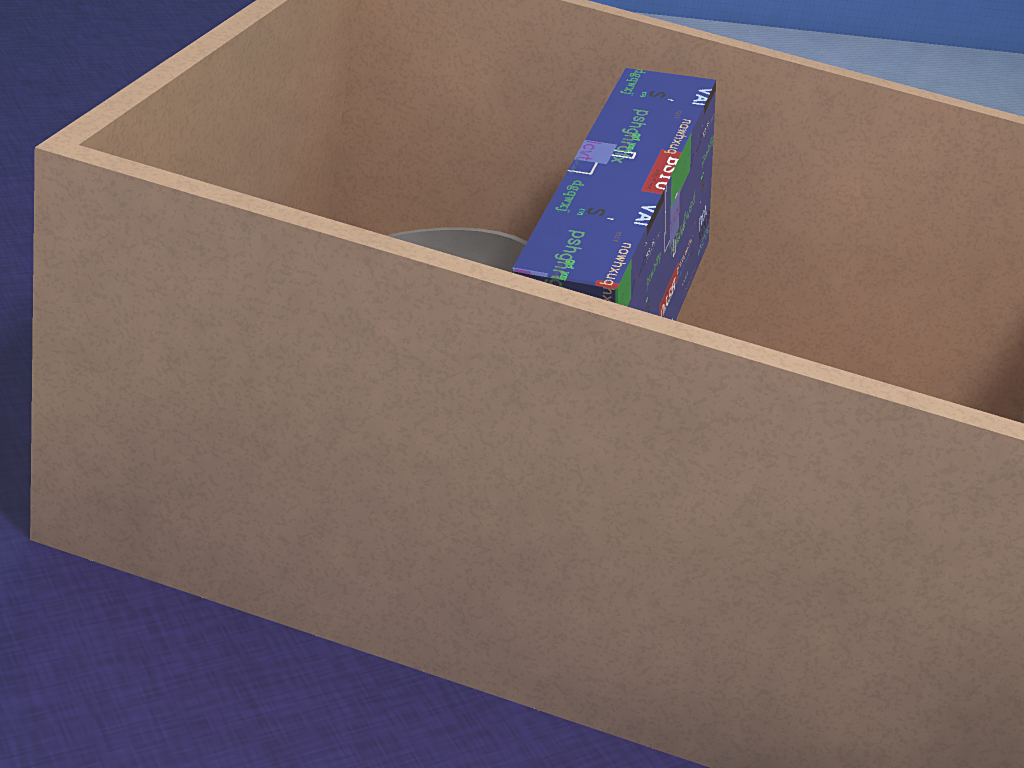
**Of the two, the surface at (343, 617) and the surface at (90, 60), which one is farther back? Tell me briefly.**
My answer is the surface at (90, 60).

**The surface at (977, 696) or the surface at (623, 0): which one is farther away from the camera? Tell me briefly.**
The surface at (623, 0) is more distant.

**The surface at (573, 549) or the surface at (382, 48): which one is nearer the camera? Tell me briefly.**
The surface at (573, 549) is the nearer one.

**Estimate the camera's range to the surface at (66, 448). Tell me briefly.**
About 0.574 m from the camera.

